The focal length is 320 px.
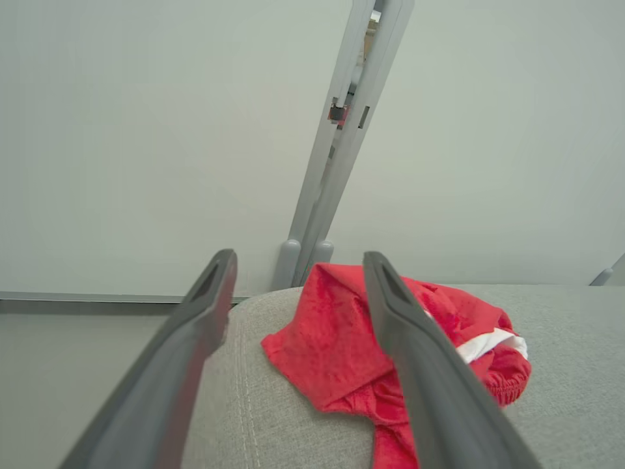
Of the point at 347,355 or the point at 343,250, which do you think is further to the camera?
the point at 343,250

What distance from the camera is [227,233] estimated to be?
22.74 inches

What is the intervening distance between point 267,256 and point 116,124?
0.345 metres

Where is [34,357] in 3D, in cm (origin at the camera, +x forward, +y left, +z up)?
(51.6, 49.4, -22.0)

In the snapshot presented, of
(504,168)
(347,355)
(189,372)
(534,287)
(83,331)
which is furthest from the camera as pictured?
(504,168)

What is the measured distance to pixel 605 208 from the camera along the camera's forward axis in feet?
2.686

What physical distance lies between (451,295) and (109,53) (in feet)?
1.564

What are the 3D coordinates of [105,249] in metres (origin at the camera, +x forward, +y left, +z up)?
(0.528, 0.362, -0.026)

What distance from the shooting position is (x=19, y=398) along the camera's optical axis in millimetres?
457

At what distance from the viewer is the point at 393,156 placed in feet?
1.907

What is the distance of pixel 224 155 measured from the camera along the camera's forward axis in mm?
495

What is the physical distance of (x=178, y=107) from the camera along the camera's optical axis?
438 millimetres

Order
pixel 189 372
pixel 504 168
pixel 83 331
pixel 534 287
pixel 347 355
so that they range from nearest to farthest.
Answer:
1. pixel 189 372
2. pixel 347 355
3. pixel 534 287
4. pixel 83 331
5. pixel 504 168

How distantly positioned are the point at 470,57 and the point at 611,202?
0.608m

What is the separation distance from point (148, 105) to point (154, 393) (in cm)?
46.6

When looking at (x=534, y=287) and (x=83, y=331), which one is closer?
(x=534, y=287)

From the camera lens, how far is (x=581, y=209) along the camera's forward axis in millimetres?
798

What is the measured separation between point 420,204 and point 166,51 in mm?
517

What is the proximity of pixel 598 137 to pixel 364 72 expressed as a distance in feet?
1.789

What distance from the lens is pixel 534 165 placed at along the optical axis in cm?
67.7

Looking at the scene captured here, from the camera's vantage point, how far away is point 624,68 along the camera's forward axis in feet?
1.963

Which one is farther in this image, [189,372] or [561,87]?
[561,87]

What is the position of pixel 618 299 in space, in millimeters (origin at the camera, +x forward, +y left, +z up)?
(501, -467, -99)
